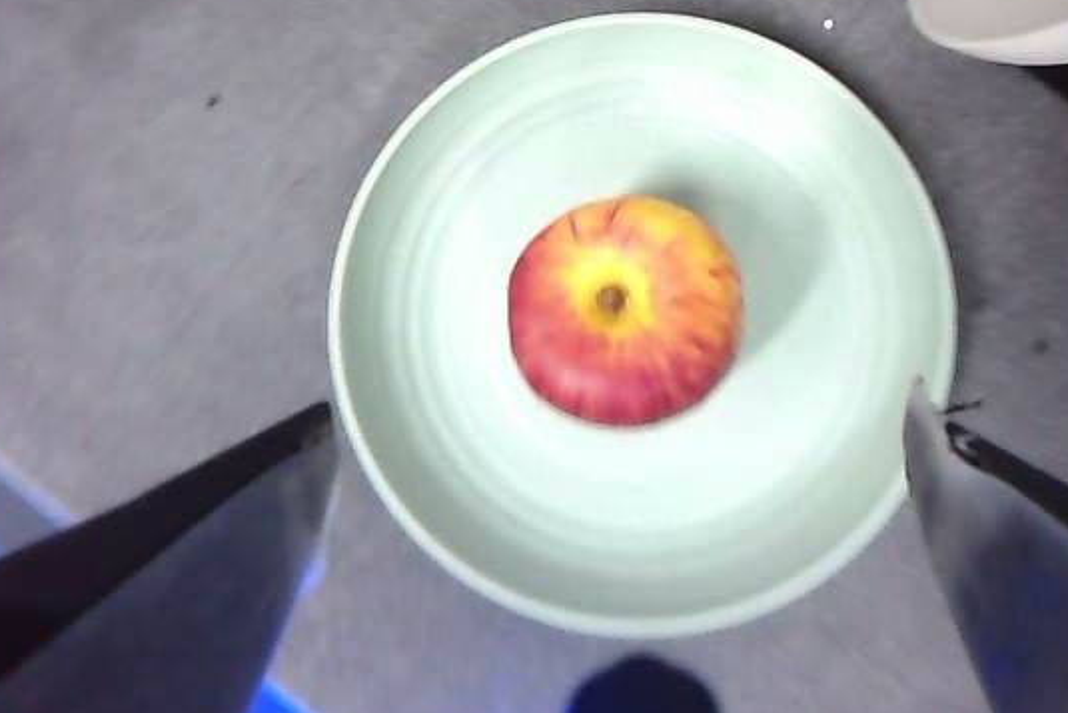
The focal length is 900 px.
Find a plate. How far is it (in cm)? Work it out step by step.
Pixel: (689, 522)
Edge pixels: (516, 610), (760, 37)
Size in the image = sqrt((760 - 516)^2 + (610 - 37)^2) = 623 px
True size ≈ 19.9 cm
Depth = focal length * true size / size in the image = 900 * 19.9 / 623 = 28.7 cm
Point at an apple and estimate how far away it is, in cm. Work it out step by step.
Pixel: (627, 286)
Edge pixels: (510, 310), (741, 310)
Size in the image = 741 - 510 = 231 px
True size ≈ 6.5 cm
Depth = focal length * true size / size in the image = 900 * 6.5 / 231 = 25.3 cm
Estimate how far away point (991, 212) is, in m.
0.308
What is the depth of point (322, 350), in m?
0.319
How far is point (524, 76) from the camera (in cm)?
30.0
